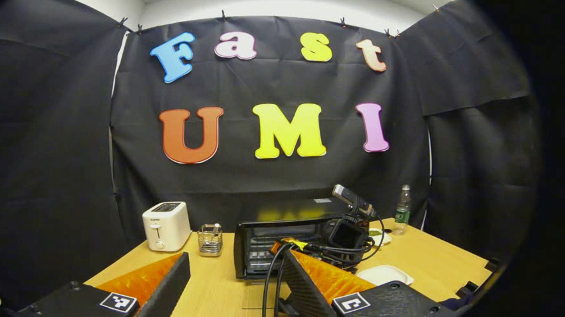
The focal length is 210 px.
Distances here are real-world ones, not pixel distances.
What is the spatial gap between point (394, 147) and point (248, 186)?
0.816 m

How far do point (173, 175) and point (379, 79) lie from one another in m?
1.248

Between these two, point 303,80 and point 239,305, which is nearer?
point 239,305

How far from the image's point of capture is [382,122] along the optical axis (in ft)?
3.282

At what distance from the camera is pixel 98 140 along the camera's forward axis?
2.134ft

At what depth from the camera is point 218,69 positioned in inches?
35.88

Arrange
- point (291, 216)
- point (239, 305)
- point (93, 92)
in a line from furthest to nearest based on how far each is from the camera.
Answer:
point (93, 92) → point (291, 216) → point (239, 305)

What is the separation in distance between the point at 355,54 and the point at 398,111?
1.460 feet

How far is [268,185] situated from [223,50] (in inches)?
32.72

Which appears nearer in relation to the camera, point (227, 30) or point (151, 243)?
point (151, 243)

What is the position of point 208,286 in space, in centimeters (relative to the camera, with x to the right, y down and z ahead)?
(-16.0, 35.2, 37.7)

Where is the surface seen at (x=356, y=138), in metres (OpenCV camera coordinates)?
(0.379, -0.116, 0.988)

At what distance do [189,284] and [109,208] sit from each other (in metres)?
0.677

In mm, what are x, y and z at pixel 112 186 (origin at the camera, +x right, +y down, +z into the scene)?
(-805, 148, 722)

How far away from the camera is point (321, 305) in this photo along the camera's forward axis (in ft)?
0.226

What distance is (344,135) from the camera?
987 millimetres

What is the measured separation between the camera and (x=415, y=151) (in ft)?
3.308

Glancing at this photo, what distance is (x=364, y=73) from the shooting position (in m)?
1.014

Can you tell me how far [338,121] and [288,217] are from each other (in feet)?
2.322

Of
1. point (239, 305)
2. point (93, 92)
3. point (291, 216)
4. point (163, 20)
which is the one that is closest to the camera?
point (239, 305)

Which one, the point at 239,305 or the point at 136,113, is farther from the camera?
the point at 136,113

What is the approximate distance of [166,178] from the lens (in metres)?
0.824

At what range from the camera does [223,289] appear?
0.376m
